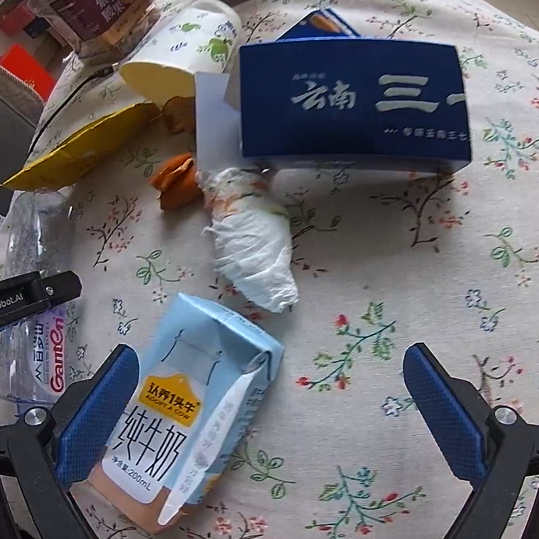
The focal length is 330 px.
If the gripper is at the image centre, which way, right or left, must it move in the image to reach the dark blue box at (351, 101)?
right

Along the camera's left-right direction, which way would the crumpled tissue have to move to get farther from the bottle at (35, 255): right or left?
right

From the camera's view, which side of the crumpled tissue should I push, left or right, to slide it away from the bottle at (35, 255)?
left

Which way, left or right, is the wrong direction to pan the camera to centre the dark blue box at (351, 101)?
left

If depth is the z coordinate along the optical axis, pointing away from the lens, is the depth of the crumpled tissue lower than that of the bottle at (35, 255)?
yes

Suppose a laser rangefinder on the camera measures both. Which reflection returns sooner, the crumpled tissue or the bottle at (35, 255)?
the crumpled tissue

